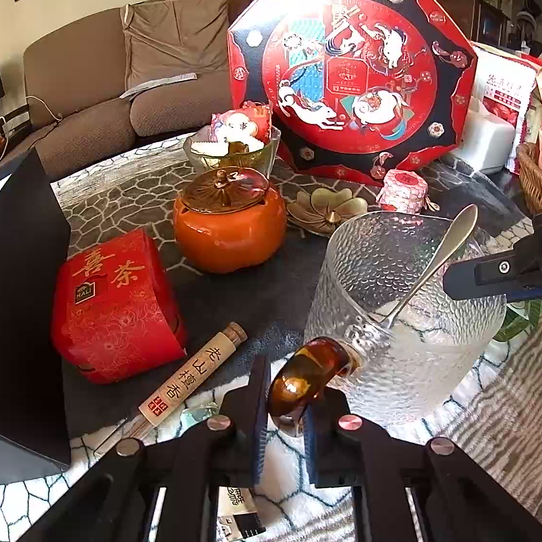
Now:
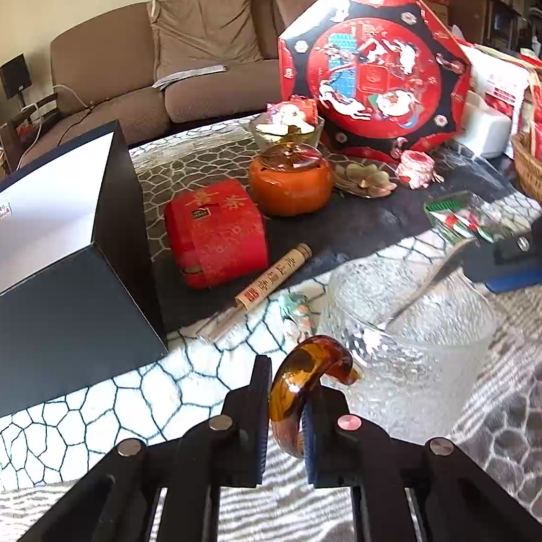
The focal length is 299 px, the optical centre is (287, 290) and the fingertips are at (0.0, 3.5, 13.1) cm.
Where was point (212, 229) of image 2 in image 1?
[93, 320]
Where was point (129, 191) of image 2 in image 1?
[43, 237]
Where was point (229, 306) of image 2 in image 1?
[136, 414]
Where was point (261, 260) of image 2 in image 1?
[173, 352]
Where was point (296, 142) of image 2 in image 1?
[239, 165]
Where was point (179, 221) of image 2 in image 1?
[61, 301]
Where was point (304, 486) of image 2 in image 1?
out of view
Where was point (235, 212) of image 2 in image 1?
[124, 292]
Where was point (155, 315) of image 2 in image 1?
[54, 416]
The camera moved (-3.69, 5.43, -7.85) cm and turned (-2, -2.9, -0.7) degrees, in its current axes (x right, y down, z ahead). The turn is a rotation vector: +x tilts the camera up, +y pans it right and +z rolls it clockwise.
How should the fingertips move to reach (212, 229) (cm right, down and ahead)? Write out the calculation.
Same point in image 1: (93, 320)
Lens distortion: too large to triangulate
Depth by eye: about 21.3 cm
Right of the camera: about -5.6 cm
Down from the camera: about -4.5 cm
From the fingertips = (right, down, depth) - fingertips = (-5.6, -4.5, 21.3) - (0.0, 3.5, 13.1) = (-5.6, -8.0, 8.2) cm
Would the fingertips close on that exact spot? no
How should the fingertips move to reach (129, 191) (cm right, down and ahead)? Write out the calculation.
Same point in image 1: (43, 237)
Lens distortion: too large to triangulate
Depth by eye: about 26.2 cm
Right of the camera: about -16.0 cm
Down from the camera: about -10.0 cm
From the fingertips = (right, down, depth) - fingertips = (-16.0, -10.0, 26.2) - (0.0, 3.5, 13.1) = (-16.0, -13.5, 13.1) cm
Would the fingertips close on that exact spot? no
